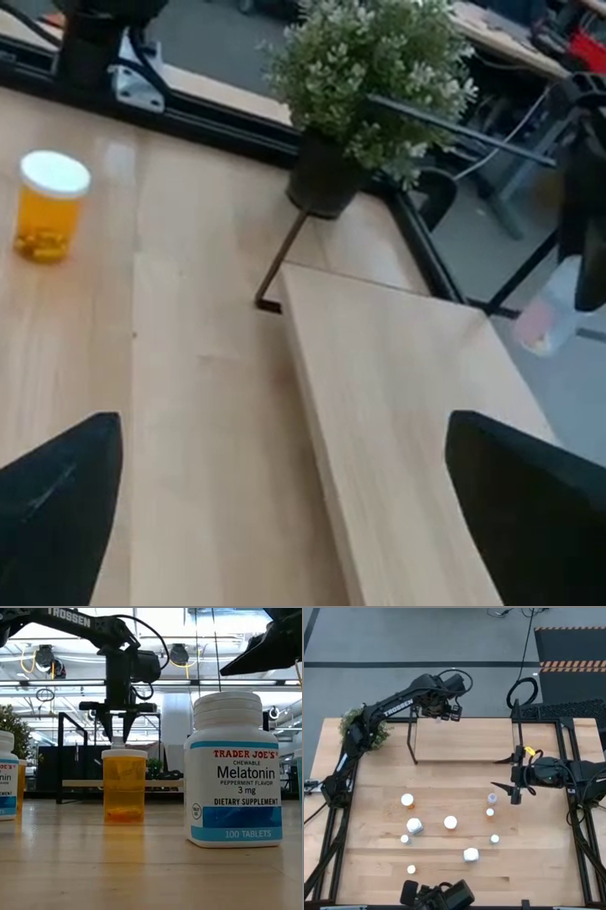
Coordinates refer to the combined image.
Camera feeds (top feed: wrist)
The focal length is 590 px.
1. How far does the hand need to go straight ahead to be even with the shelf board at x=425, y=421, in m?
Approximately 0.239m.
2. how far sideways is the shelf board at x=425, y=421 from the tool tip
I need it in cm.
That's 11.7cm right.
